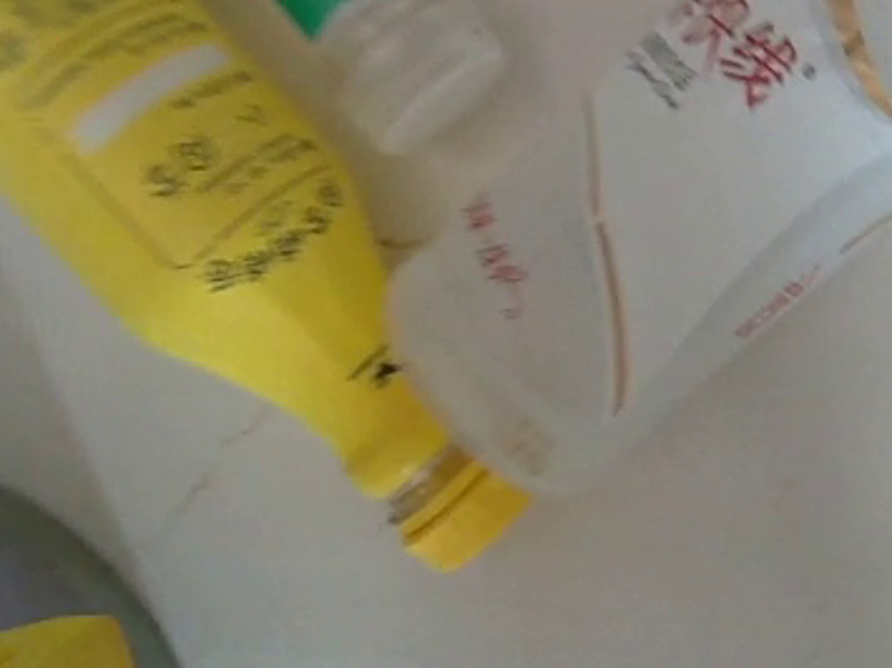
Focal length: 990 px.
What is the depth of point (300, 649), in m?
0.298
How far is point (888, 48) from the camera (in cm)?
18.2
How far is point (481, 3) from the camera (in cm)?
26.1
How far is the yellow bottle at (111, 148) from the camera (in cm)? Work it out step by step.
True size ~ 6.1 cm
Edges: (30, 219), (233, 42)
Apparent size = sqrt((233 - 30)**2 + (219 - 42)**2) = 269 px
Depth = focal length * true size / apparent size = 990 * 6.1 / 269 = 22.4 cm
